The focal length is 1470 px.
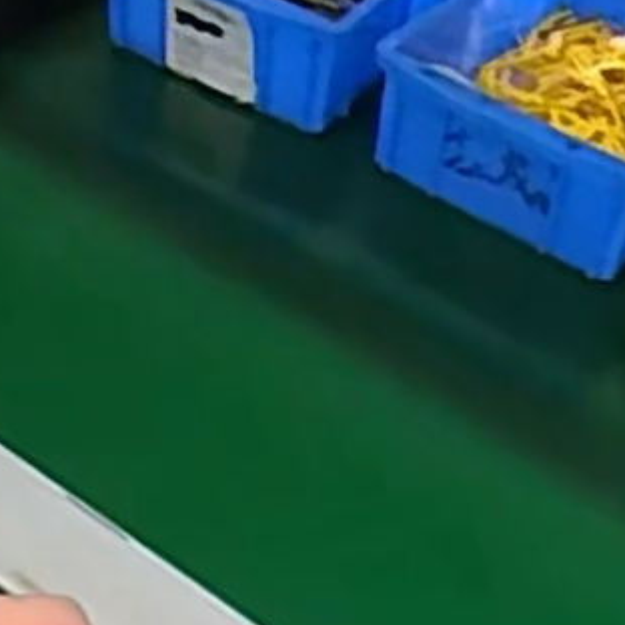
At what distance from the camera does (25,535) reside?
1.610 feet

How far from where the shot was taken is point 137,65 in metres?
0.72

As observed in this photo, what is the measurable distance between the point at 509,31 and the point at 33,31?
244mm

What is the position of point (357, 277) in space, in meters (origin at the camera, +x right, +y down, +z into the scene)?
(0.021, -0.016, 0.688)

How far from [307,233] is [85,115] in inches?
5.38

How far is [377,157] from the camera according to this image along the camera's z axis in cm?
67.0

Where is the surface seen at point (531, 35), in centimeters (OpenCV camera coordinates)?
(11.1, -14.0, 74.5)

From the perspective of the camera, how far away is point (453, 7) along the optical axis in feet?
2.25

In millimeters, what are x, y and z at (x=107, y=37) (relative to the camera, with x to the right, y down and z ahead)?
(-103, -138, 731)

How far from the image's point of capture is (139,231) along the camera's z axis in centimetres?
75.2

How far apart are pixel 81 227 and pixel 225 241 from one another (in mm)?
107

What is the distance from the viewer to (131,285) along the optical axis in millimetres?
803

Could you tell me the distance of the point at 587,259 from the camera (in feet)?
2.08

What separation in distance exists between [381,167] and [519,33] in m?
0.13

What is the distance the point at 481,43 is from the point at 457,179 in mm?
101

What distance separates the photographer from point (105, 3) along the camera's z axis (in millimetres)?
720

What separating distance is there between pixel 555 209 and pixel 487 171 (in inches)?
1.40

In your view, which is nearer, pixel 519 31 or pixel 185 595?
pixel 185 595

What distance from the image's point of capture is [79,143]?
722mm
